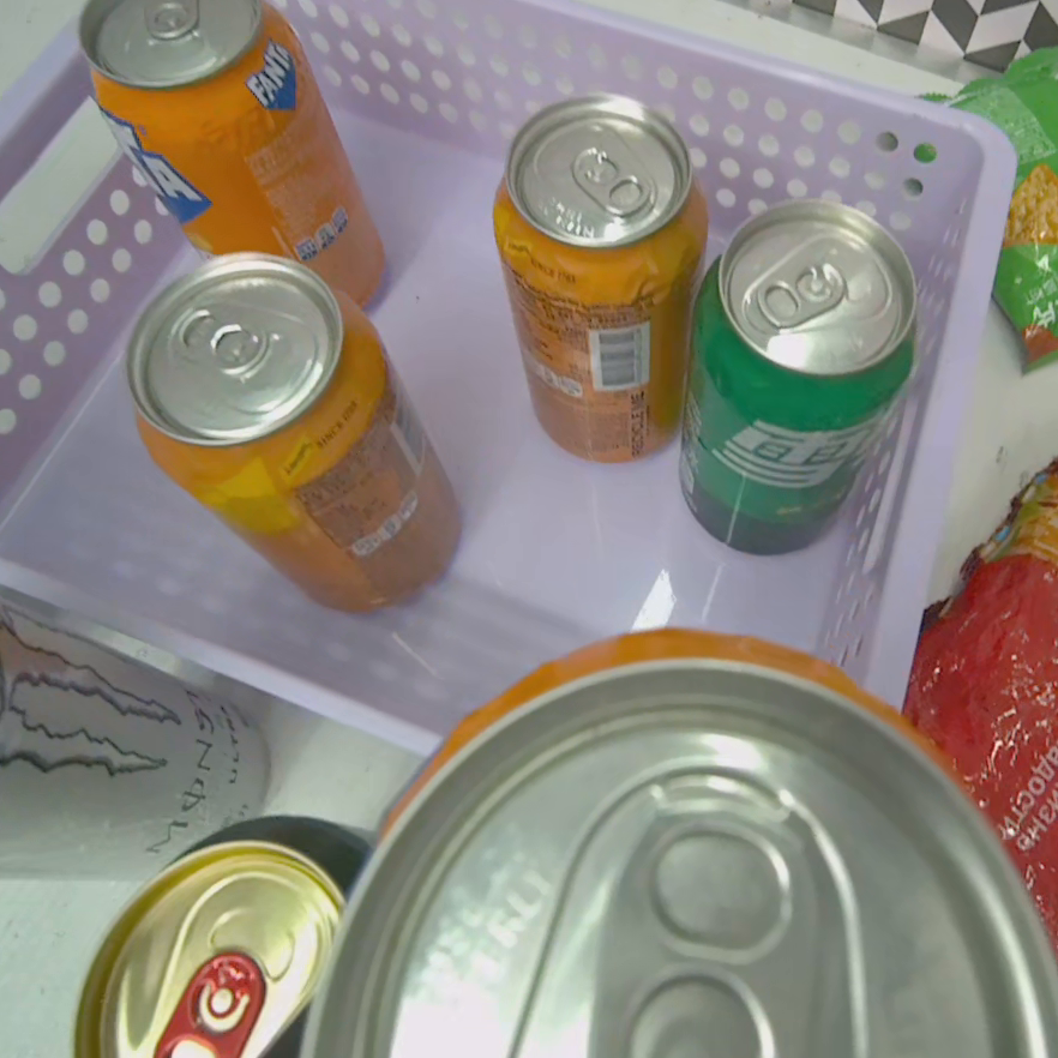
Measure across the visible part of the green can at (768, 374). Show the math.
Actual size ≈ 5.9 cm
Edge pixels: (691, 366), (903, 388)
Apparent size = √((903 − 691)² + (388 − 366)²) = 213 px
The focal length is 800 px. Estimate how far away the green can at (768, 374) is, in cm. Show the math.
Distance from the camera = focal length × actual size ÷ apparent size = 800 × 5.9 ÷ 213 = 22.2 cm
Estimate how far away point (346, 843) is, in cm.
17.8
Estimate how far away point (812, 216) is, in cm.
22.6
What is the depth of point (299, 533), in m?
0.231
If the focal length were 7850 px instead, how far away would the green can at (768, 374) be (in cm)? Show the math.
Distance from the camera = focal length × actual size ÷ apparent size = 7850 × 5.9 ÷ 213 = 217.4 cm
